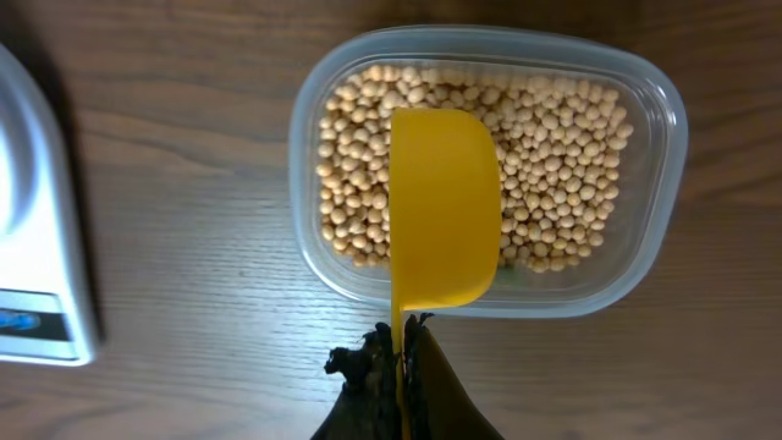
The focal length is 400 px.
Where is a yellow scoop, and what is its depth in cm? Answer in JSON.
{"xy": [444, 190], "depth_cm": 10.1}
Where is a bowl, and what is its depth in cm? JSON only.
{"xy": [574, 292], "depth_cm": 18.4}
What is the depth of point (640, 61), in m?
0.15
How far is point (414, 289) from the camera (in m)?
0.10
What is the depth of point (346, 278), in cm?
18.1
